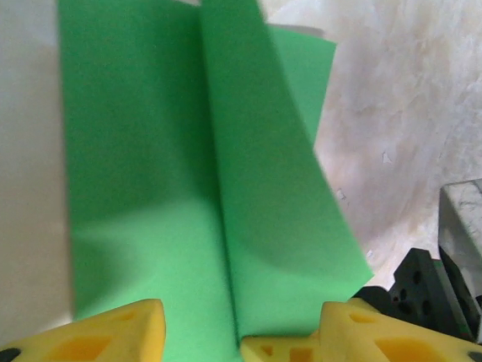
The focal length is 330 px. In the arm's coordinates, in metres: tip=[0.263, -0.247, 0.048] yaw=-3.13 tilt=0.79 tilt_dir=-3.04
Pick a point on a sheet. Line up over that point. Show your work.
Sheet: at (145, 202)
Going straight down, the gripper lands at: (174, 267)
Gap right in the image: about -0.009 m
Gap up in the image: about 0.027 m
Image right, in the arm's axes = (cos(yaw), sin(yaw)) = (cos(-3.13), sin(-3.13)) = (-1.000, -0.012)
Image up, in the arm's axes = (-sin(yaw), cos(yaw)) = (0.012, -1.000)
Move = gap right * image right + gap up * image up = -0.009 * (-1.000, -0.012) + 0.027 * (0.012, -1.000) = (0.009, -0.027) m
Goal = tip + move = (0.263, -0.247) + (0.009, -0.027) = (0.272, -0.274) m
Length of the move = sqrt(0.009^2 + (-0.027)^2) = 0.028 m
Already lined up (within 0.02 m)? 0.028 >= 0.02, so no
